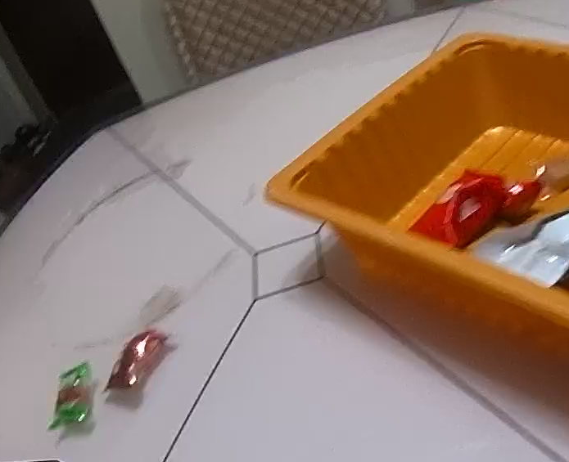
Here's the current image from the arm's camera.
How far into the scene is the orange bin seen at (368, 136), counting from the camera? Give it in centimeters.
around 37.1 centimeters

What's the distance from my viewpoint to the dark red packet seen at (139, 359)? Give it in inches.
around 14.2 inches

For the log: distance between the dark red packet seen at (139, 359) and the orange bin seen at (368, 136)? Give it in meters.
around 0.193 meters

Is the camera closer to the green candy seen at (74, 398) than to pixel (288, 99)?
yes

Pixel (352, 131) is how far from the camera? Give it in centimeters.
around 36.4 centimeters

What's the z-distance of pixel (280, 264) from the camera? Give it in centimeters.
around 40.0 centimeters

